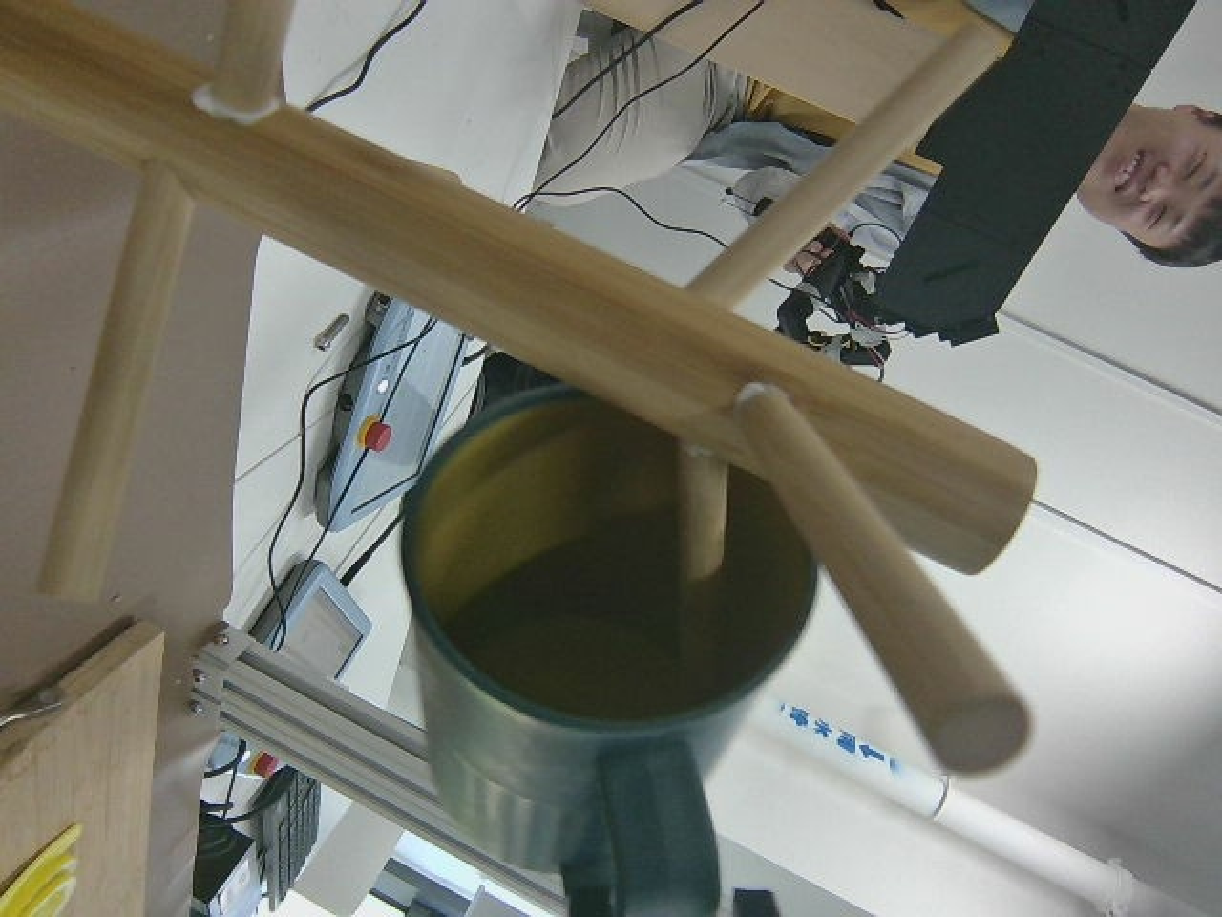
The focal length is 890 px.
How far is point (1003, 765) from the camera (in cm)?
7.7
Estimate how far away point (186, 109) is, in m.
0.158
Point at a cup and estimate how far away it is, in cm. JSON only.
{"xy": [579, 721], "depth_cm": 13.7}
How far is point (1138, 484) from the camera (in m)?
2.269
